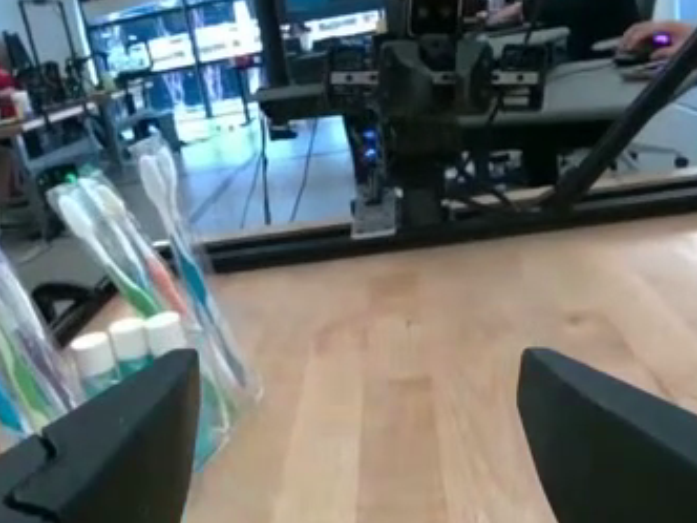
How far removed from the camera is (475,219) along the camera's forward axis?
0.750m

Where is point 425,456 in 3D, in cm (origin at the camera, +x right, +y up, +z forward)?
(4.4, -11.4, 40.5)

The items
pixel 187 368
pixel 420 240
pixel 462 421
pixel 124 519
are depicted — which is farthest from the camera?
pixel 420 240

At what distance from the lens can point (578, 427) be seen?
9.0 cm

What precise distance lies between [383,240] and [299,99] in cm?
64.4

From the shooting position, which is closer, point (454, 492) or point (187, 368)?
point (187, 368)

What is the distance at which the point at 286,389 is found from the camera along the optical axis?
1.647 feet

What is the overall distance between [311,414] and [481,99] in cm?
29.0

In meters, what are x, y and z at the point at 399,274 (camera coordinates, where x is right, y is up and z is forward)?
(0.050, -0.012, 0.692)

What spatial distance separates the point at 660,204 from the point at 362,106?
347 mm

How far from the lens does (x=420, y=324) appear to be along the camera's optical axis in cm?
57.3

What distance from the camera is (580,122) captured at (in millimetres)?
1010

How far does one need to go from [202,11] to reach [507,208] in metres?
4.735

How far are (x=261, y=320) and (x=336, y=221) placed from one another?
0.258 m

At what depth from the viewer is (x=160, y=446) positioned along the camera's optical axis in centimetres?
8.4

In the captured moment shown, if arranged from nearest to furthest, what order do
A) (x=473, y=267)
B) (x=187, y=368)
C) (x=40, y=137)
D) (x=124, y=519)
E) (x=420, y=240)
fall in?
1. (x=124, y=519)
2. (x=187, y=368)
3. (x=473, y=267)
4. (x=420, y=240)
5. (x=40, y=137)

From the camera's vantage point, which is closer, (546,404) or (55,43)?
(546,404)

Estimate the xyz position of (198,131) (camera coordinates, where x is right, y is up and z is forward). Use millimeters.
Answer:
(-1139, 985, 5055)

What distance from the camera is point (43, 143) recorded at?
15.363 feet

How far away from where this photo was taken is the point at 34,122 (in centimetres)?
451.7

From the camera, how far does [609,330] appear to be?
51.4cm

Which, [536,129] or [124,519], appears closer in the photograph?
[124,519]

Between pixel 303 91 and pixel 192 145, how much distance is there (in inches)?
152.53
